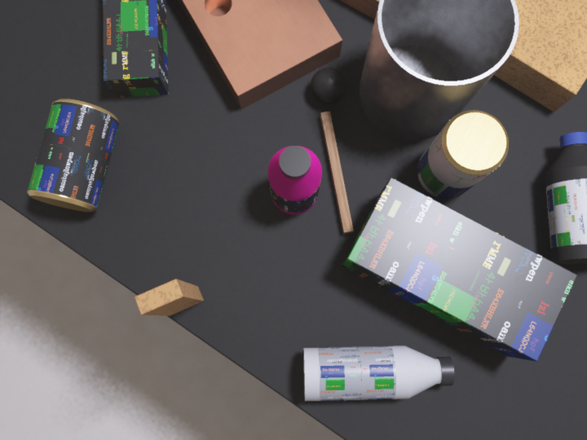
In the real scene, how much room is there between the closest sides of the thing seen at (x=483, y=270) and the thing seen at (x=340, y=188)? 0.7 cm
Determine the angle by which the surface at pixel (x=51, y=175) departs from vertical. 86°
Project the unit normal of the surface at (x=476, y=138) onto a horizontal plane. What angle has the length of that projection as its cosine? 90°
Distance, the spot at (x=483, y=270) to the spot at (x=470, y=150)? 12.1 cm
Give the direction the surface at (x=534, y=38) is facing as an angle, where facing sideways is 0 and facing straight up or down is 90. 90°
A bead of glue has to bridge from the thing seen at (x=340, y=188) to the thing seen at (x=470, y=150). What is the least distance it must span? 8.8 cm
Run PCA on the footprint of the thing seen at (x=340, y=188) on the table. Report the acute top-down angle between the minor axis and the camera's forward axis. 80°
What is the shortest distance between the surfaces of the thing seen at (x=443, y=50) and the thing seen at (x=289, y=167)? 9.6 cm
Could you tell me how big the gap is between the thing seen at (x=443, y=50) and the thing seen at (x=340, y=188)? 4.1 cm
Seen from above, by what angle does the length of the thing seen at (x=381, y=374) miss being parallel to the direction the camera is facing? 89°
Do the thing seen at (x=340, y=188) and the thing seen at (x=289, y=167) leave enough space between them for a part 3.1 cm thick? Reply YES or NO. NO
